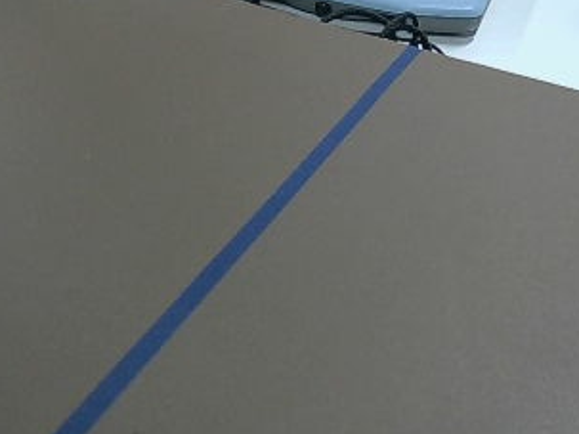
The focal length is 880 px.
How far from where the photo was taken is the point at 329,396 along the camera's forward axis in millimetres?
347

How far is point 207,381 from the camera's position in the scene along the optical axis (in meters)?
0.35

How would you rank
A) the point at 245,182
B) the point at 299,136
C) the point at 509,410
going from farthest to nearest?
1. the point at 299,136
2. the point at 245,182
3. the point at 509,410

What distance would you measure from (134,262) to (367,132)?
0.16m

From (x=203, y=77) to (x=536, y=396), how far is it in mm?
288

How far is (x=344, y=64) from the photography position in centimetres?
56.3

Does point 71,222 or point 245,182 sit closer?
point 71,222

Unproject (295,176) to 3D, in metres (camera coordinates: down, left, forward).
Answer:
(-0.021, -0.003, 0.462)

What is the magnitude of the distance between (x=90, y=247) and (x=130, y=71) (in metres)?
0.17

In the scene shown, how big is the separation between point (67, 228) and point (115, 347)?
8.1 cm

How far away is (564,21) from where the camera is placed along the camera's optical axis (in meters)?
0.86

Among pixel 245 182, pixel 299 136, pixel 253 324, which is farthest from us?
pixel 299 136

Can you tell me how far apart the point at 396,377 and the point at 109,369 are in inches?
4.38

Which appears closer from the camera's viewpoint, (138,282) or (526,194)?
(138,282)

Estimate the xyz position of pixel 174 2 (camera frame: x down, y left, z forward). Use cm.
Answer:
(-15.1, 8.1, 62.2)

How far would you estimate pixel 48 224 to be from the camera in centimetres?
42.4

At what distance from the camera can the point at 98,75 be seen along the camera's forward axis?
536 millimetres

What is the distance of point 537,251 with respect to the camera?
0.42 meters

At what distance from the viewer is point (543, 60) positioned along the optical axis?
79.3cm

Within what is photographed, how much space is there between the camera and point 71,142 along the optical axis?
477mm

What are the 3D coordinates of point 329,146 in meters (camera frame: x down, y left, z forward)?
(-0.039, -0.022, 0.486)

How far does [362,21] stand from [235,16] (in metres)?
0.24
